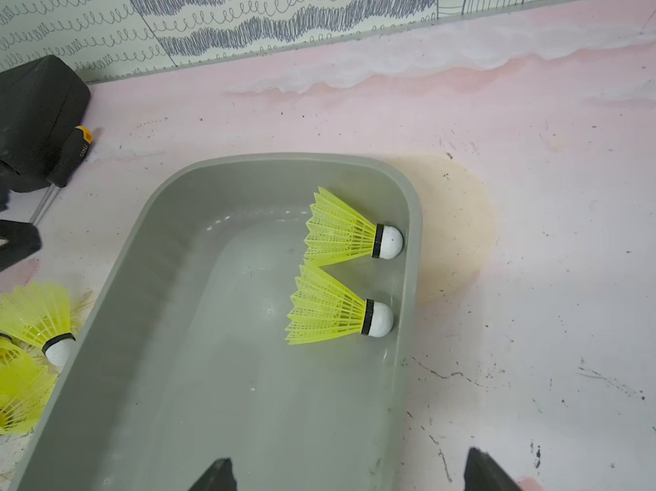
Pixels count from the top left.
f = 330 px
Interpolating halfway from the near-end shuttlecock at (343, 237) toward the neon-yellow shuttlecock at (13, 390), is the new point to the right or left of where you started?
[1] right
[2] left
Answer: 2
If the image is given a quarter turn clockwise, would the near-end shuttlecock at (343, 237) end up below or above the neon-yellow shuttlecock at (13, 390)?
[1] above
[2] below
Answer: 2
